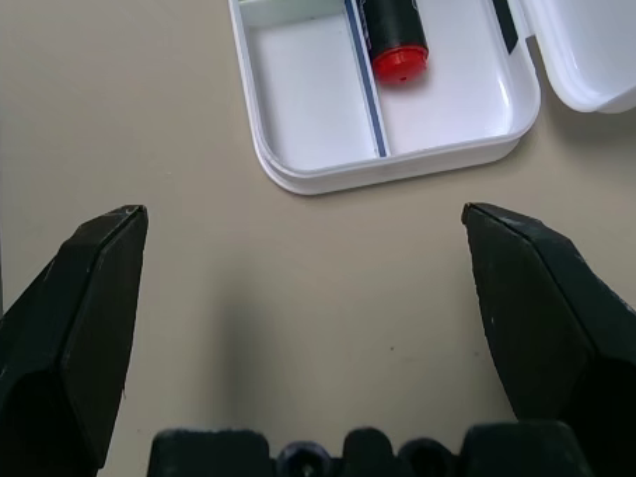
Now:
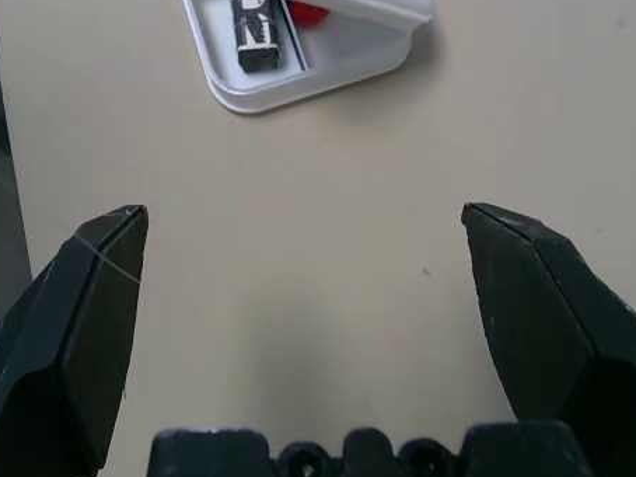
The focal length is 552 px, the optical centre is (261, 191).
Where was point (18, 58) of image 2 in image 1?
[22, 77]
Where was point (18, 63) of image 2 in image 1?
[21, 85]
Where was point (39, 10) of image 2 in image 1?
[53, 18]
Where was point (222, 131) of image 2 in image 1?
[265, 209]
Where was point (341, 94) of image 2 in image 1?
[423, 181]
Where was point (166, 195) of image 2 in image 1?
[186, 285]
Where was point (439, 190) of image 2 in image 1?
hidden
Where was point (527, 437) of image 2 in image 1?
on the gripper
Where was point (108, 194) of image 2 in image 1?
hidden
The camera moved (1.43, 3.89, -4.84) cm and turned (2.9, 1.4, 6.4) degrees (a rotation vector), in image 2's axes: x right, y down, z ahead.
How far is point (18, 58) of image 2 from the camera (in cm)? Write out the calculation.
Match in image 1: (22, 77)
Lens distortion: small
With the camera's turn undone = (22, 77) rotated by (-2.9, -1.4, -6.4) degrees = (-2, 133)
Parallax in y = 133 − 58 = 75 px
Pixels from centre = 133 − 191 = -58 px
Depth = (focal length × move down − pixels from centre × move ahead) ÷ parallax = (552 × 3.89 − (-58) × (-4.84)) ÷ 75 = (2147.28 − 280.72) ÷ 75 = 1866.56 ÷ 75 = 24.9 cm
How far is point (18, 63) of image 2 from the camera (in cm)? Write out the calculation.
Match in image 1: (21, 85)
Lens distortion: small
With the camera's turn undone = (21, 85) rotated by (-2.9, -1.4, -6.4) degrees = (-2, 141)
Parallax in y = 141 − 63 = 78 px
Pixels from centre = 141 − 191 = -50 px
Depth = (focal length × move down − pixels from centre × move ahead) ÷ parallax = (552 × 3.89 − (-50) × (-4.84)) ÷ 78 = (2147.28 − 242) ÷ 78 = 1905.28 ÷ 78 = 24.4 cm
